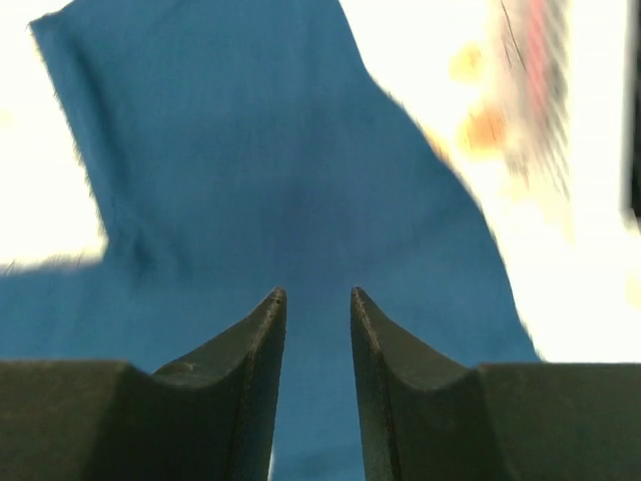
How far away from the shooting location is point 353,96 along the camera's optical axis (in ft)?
0.686

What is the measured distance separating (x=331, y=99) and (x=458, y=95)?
0.069 m

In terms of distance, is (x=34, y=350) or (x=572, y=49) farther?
(x=34, y=350)

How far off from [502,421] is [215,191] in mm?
203

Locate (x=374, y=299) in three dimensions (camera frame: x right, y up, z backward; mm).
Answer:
(32, -33, -238)

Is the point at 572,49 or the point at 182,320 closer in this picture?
the point at 572,49

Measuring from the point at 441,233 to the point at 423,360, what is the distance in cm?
16.0

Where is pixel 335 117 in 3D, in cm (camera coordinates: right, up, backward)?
(0.8, 6.8, -21.1)

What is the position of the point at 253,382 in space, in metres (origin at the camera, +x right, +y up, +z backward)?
(-0.014, -0.028, -0.080)

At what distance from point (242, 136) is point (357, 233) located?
0.272ft

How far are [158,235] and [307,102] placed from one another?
0.360 ft

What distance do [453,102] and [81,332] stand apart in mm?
252

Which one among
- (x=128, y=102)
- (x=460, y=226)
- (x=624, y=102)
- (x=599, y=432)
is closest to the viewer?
(x=599, y=432)

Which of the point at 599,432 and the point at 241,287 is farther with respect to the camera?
the point at 241,287

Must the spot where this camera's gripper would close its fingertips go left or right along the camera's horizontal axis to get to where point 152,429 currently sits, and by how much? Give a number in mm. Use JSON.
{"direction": "left", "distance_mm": 16}

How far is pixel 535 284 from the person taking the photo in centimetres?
24.1

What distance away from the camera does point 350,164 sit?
0.218 meters

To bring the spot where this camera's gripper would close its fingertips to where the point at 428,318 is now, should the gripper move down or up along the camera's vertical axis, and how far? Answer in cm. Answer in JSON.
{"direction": "down", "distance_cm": 2.6}

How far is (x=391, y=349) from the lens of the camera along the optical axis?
0.285ft

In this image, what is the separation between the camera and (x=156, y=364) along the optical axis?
0.241m

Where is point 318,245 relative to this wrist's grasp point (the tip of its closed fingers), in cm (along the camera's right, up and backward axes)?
(0.0, 1.9, -7.8)

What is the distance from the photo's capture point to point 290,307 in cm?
23.5

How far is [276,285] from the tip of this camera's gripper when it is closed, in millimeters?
85

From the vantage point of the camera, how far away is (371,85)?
209 millimetres

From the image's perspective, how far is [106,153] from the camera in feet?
0.674

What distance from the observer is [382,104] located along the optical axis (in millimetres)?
211

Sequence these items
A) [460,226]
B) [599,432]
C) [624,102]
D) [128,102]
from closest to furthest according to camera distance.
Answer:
[599,432], [624,102], [128,102], [460,226]
